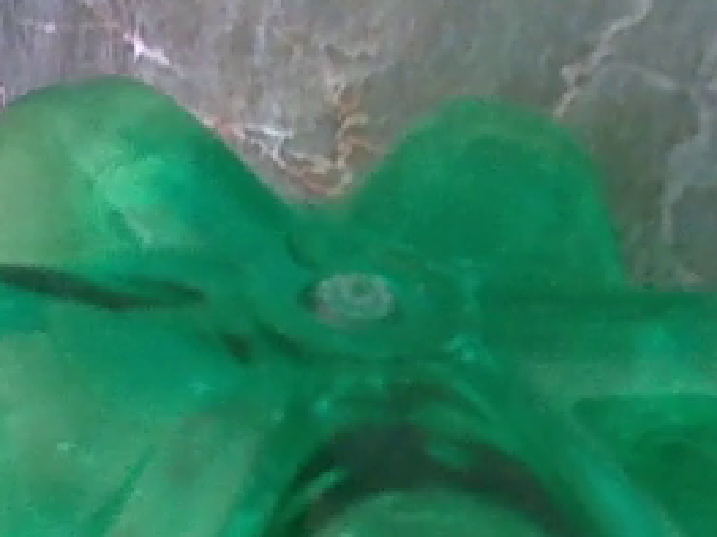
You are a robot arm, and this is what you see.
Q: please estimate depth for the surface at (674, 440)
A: roughly 70 millimeters
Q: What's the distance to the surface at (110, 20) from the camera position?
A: roughly 102 millimeters
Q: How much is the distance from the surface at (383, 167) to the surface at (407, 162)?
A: roughly 3 millimeters
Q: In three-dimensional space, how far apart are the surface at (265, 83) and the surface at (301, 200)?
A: roughly 11 millimeters
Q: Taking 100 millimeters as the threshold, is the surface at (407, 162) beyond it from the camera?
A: no
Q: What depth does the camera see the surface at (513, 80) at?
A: roughly 81 millimeters
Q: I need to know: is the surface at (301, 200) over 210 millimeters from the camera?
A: no
